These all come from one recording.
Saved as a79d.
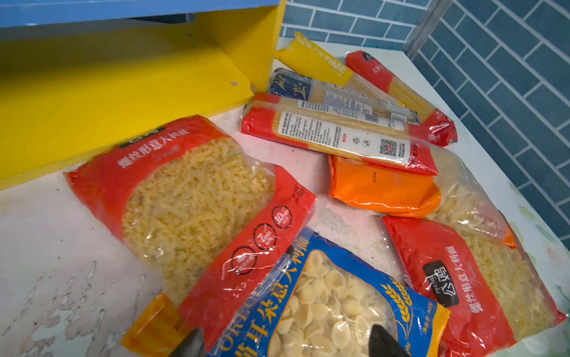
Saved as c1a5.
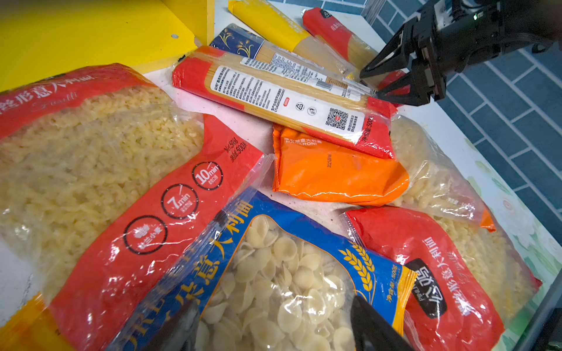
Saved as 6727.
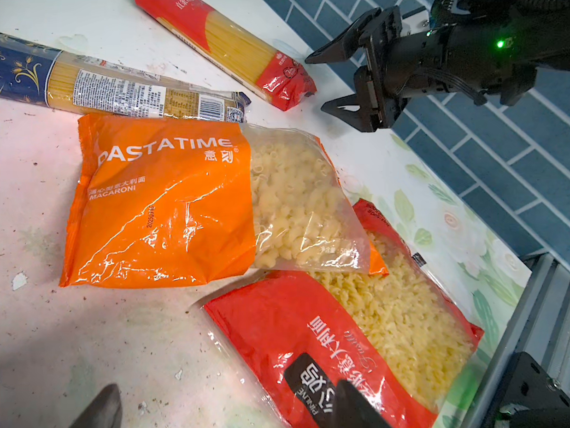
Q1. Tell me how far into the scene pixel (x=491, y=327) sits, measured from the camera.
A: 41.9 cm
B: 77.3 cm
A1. A

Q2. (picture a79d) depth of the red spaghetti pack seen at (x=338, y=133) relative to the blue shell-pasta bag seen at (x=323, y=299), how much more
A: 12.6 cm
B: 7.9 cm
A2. A

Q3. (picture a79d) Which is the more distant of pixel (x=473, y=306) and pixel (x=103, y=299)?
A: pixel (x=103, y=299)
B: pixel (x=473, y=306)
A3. B

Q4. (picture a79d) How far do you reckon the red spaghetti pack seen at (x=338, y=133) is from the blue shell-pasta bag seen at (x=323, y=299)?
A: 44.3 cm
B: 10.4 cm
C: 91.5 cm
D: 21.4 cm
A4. D

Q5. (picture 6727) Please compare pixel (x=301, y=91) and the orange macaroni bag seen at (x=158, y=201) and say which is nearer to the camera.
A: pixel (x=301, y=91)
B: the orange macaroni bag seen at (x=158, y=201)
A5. B

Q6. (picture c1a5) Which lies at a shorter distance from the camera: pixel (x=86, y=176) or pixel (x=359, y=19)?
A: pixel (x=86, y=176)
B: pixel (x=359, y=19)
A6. A

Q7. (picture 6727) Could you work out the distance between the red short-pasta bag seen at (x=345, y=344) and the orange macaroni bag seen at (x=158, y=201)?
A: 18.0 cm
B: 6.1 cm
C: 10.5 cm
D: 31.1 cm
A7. A

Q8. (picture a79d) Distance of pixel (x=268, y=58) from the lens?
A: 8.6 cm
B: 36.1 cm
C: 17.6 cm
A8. B

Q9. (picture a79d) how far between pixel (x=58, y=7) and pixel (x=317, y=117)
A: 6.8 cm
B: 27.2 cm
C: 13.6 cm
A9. B

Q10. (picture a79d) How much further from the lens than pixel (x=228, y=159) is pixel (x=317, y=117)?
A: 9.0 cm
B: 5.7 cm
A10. A

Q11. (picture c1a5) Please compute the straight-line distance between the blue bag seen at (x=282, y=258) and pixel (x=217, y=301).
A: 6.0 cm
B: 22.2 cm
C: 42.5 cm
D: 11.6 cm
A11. A

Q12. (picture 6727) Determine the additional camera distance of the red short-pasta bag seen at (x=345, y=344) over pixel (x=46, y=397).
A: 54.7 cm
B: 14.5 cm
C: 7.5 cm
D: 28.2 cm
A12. C

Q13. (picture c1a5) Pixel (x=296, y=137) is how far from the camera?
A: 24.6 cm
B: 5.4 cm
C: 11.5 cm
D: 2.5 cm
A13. A

